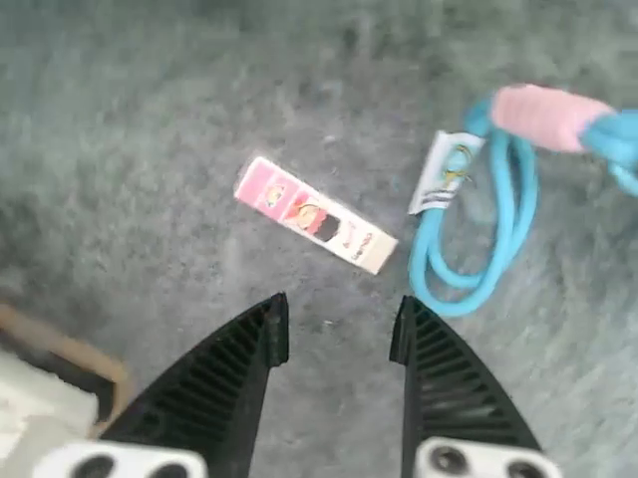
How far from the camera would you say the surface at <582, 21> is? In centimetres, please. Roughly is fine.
16
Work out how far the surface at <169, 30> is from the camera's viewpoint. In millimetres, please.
140
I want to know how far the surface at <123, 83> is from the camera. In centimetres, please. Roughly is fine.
14
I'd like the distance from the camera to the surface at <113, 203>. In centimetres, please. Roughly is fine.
15
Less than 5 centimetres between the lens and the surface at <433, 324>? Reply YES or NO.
NO.
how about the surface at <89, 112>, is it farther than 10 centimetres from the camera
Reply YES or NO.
YES.
